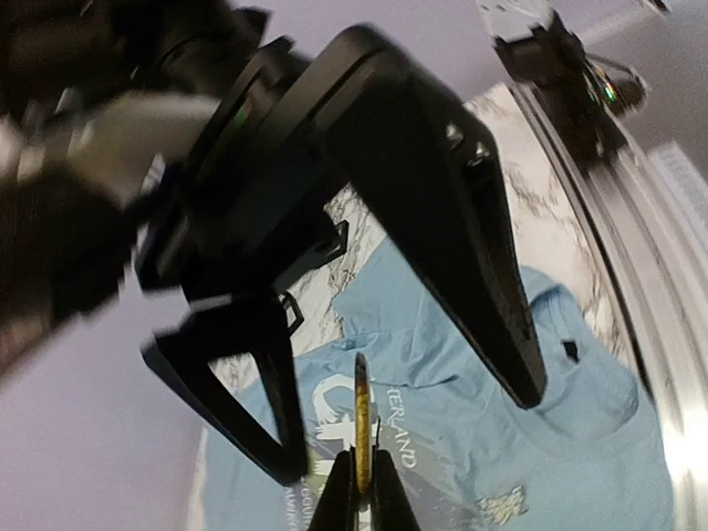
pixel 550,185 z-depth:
376 millimetres
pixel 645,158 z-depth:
301 millimetres
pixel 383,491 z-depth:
70 millimetres
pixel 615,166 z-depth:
326 millimetres
